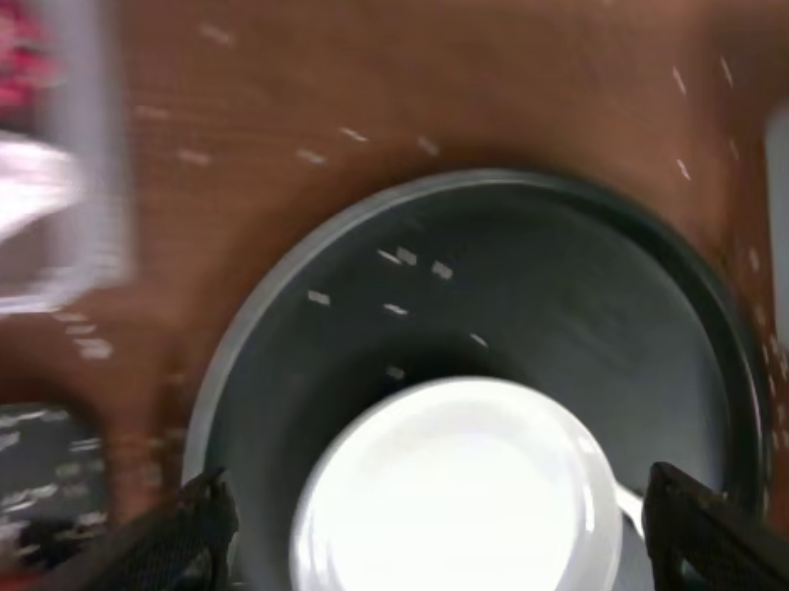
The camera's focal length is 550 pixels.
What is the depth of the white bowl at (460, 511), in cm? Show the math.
Real span ≈ 19.0 cm
Opposite edges: (304, 490), (613, 490)
Span in pixels = 613 - 304 = 309 px
Depth = focal length · real span / span in pixels = 550 · 19.0 / 309 = 33.8 cm
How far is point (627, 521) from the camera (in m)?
0.357
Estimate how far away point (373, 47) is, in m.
0.318
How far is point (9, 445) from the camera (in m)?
0.268
